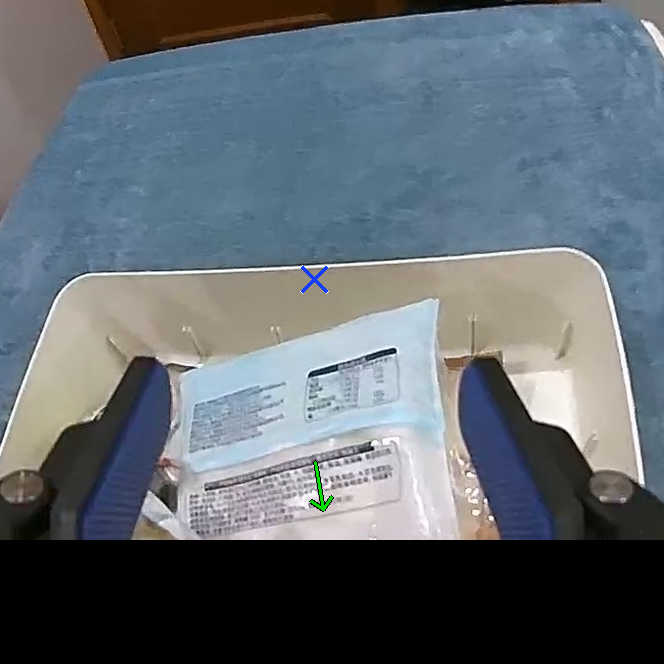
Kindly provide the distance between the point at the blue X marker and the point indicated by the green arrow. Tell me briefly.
roughly 5.1 inches

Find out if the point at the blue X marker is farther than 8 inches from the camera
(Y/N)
Y

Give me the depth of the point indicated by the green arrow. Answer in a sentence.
The depth is 9.1 inches.

